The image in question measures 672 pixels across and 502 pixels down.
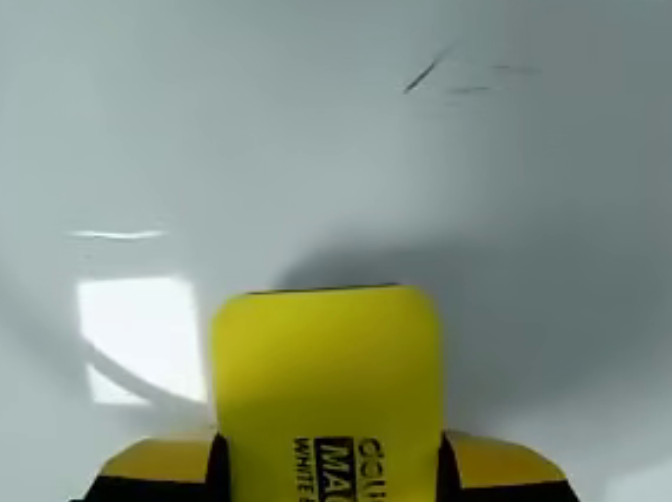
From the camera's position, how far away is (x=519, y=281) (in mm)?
144

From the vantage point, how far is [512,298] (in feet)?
0.472

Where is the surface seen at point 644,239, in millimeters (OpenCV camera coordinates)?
(102, -3, 142)

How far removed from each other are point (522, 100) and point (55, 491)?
21.3 centimetres

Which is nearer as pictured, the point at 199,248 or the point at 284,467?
the point at 284,467

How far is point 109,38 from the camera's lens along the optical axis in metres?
0.142

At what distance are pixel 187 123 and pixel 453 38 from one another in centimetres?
8.6

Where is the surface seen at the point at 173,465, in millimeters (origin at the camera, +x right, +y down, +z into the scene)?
(-30, 40, 83)

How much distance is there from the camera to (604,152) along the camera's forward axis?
14.1 cm

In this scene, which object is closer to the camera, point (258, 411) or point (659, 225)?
point (258, 411)

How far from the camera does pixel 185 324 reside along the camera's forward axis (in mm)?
146

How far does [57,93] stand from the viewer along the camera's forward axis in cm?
14.3

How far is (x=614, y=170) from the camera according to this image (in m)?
0.141

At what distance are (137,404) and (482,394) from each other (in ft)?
0.358

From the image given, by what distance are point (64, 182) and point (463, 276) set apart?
12.9 cm

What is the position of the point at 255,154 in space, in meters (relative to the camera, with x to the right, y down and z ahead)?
(-0.024, -0.028, 0.143)

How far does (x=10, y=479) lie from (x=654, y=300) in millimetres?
246

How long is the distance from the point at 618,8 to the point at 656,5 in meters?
0.019

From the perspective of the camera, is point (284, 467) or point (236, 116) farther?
point (236, 116)

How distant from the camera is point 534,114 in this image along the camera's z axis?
141 millimetres

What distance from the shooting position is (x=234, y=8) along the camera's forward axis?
0.462 ft
